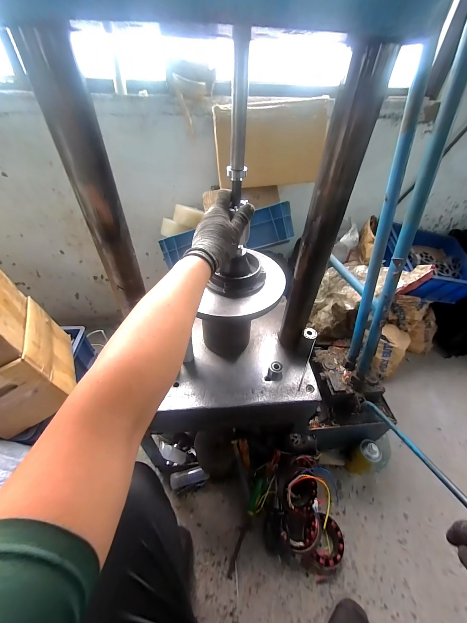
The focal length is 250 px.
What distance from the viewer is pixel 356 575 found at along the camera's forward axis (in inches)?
26.67

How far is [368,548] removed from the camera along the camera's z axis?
72.0 cm

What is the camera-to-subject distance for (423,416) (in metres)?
1.018

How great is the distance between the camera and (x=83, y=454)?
19.6 cm

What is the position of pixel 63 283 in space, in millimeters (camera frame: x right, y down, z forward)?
(-795, -133, 1149)

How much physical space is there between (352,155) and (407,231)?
195 mm

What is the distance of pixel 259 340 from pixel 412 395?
0.847 meters

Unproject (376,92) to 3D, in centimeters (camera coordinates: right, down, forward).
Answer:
(19.0, -29.1, 32.7)

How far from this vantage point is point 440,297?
3.553 ft

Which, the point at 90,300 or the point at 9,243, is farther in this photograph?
the point at 90,300

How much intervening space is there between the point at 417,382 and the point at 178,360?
122.2 cm

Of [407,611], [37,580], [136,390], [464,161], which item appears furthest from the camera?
[464,161]

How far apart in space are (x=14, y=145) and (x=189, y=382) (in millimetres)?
966

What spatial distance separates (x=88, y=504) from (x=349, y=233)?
111.3 centimetres

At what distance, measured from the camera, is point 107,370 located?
0.232m

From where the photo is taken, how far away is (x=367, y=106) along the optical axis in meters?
0.336

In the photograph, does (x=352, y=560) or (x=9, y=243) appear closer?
(x=352, y=560)

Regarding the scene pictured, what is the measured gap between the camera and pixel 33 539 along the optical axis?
16.0 cm

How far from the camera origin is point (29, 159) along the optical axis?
2.727ft

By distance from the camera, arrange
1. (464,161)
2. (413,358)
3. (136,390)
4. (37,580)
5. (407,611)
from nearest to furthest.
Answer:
(37,580)
(136,390)
(407,611)
(464,161)
(413,358)

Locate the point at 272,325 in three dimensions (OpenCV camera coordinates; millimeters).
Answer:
(117, 41, 744)

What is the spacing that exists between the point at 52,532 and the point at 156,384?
126 millimetres

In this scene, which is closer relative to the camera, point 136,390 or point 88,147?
point 136,390
